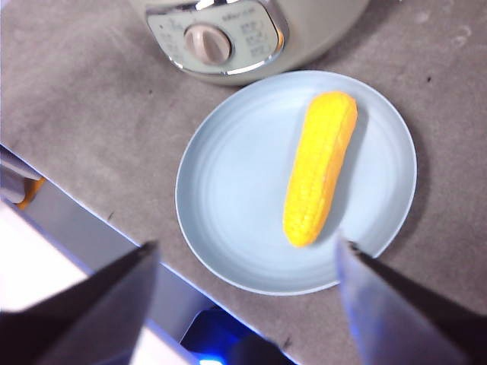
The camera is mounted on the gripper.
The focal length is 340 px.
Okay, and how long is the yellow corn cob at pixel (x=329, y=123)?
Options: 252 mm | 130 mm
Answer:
130 mm
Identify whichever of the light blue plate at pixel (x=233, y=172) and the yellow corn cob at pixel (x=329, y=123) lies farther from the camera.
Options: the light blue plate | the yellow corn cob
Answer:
the light blue plate
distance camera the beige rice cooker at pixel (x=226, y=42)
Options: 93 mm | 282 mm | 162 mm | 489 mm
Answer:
282 mm
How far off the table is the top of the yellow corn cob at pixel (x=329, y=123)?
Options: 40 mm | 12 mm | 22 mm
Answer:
40 mm
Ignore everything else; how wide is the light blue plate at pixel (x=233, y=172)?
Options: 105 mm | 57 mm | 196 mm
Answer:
196 mm
